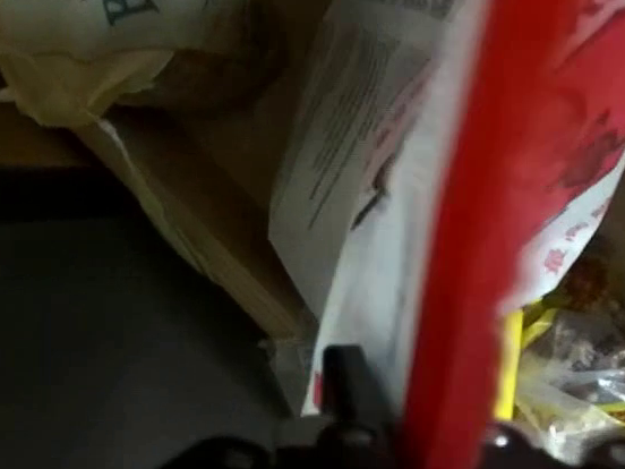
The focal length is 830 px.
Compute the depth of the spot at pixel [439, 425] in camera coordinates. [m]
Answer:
~0.135 meters
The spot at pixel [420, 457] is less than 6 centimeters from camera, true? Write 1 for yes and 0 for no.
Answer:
0
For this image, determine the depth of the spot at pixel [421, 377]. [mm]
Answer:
~135 millimeters
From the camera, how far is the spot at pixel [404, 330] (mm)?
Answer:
~148 millimeters
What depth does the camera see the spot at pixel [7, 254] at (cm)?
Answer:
~26.0 centimeters
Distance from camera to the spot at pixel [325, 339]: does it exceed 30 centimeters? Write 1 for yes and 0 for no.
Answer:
0
